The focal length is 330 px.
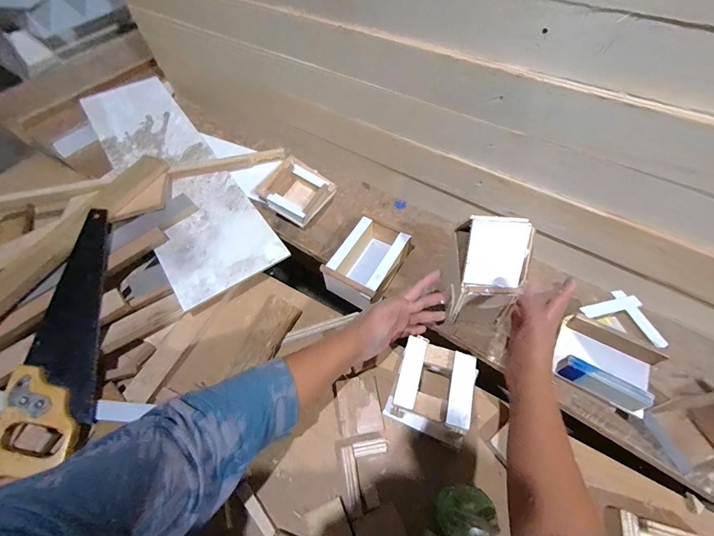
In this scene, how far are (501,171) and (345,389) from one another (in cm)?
40.0

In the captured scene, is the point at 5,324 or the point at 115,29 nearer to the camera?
the point at 5,324

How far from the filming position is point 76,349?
500mm

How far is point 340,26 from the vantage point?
49.5cm

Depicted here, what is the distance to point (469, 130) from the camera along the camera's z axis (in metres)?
0.49

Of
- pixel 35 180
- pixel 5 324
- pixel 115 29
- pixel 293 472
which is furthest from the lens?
pixel 115 29

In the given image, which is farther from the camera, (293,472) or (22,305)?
(22,305)

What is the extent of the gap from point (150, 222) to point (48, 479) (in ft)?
1.57

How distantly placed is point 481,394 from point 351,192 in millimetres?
451

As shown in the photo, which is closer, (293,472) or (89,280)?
(293,472)

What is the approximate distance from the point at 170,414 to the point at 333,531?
239mm

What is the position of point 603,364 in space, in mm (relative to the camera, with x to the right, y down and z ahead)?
(327, 128, 441)

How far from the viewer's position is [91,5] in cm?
94.8

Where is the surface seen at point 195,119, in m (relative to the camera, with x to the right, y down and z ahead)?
(-0.417, -0.382, 0.857)

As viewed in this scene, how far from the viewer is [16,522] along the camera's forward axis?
199 millimetres

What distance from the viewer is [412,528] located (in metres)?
0.39

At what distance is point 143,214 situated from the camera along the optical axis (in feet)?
2.04

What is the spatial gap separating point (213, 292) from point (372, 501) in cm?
38.5

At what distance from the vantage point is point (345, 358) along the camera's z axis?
0.42 m

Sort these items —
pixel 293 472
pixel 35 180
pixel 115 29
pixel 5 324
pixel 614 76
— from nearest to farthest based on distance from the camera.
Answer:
pixel 614 76 → pixel 293 472 → pixel 5 324 → pixel 35 180 → pixel 115 29

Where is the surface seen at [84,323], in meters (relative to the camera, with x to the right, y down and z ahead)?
(-0.425, 0.087, 0.519)

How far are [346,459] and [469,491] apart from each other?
156 millimetres

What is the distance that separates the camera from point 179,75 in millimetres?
839
